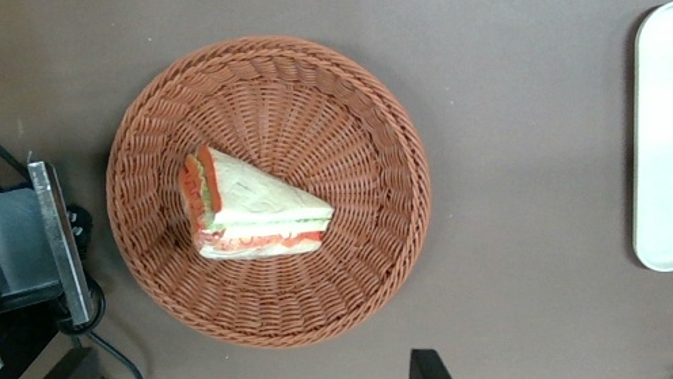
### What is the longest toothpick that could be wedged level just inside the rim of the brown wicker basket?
0.27 metres

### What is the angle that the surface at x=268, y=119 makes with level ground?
6 degrees

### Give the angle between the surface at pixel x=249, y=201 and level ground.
76 degrees

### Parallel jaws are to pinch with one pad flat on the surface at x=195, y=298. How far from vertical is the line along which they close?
60 degrees

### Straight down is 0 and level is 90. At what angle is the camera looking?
16 degrees

